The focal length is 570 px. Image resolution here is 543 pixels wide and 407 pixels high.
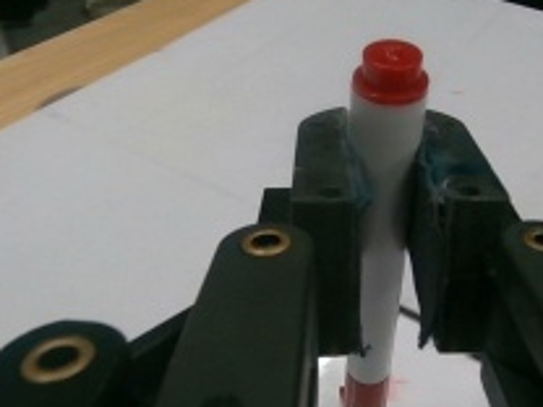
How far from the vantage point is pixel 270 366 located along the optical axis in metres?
0.057

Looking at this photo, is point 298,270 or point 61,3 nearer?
point 298,270

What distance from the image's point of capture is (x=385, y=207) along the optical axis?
0.098 metres

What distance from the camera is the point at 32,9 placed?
192.6 cm

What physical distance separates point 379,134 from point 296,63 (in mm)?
249

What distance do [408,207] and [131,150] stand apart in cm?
19.5

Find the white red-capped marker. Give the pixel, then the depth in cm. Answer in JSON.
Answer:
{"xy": [377, 275], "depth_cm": 10.4}

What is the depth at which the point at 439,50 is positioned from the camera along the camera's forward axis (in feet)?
1.118

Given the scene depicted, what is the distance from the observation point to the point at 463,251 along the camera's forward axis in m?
0.080

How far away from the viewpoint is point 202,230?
23.0cm

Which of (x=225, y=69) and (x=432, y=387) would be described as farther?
(x=225, y=69)

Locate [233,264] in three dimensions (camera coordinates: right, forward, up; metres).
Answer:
(-0.005, 0.073, -0.008)

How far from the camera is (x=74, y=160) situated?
26.6cm

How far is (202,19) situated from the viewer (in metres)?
0.414

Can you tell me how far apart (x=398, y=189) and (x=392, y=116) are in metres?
0.014

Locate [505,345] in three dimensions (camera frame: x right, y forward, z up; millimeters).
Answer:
(33, 76, -20)

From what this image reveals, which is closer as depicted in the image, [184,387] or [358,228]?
[184,387]
